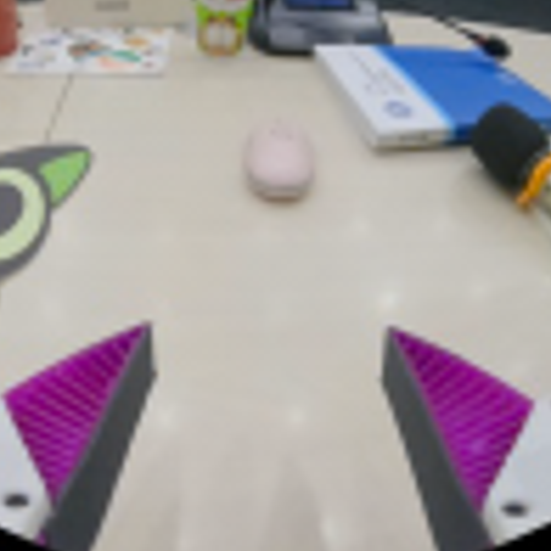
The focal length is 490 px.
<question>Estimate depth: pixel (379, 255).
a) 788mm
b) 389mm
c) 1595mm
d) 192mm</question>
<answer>b</answer>
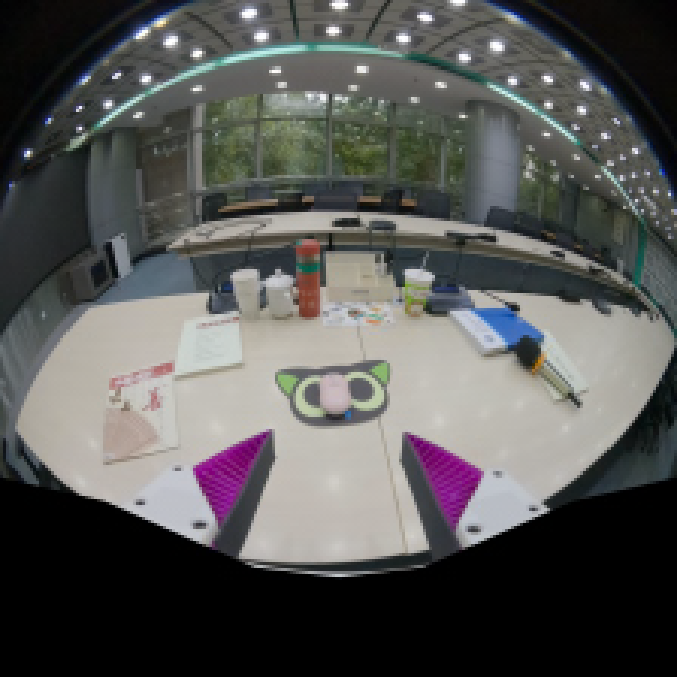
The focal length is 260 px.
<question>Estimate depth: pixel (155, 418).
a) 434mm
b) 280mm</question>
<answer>a</answer>
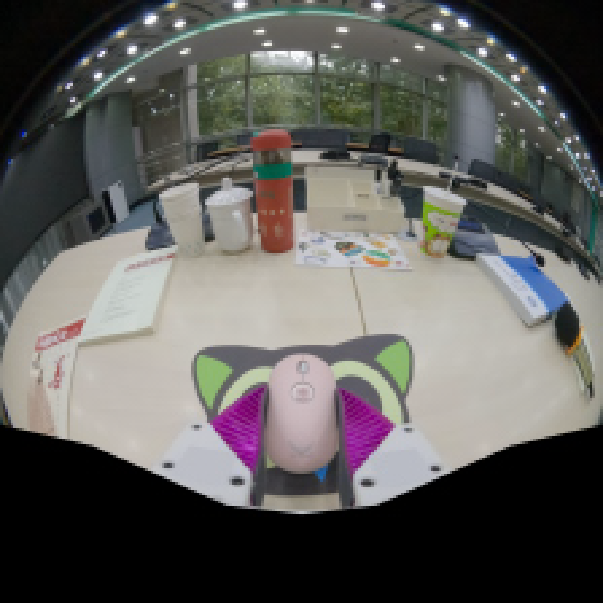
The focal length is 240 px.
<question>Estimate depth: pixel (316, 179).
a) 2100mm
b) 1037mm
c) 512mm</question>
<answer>c</answer>
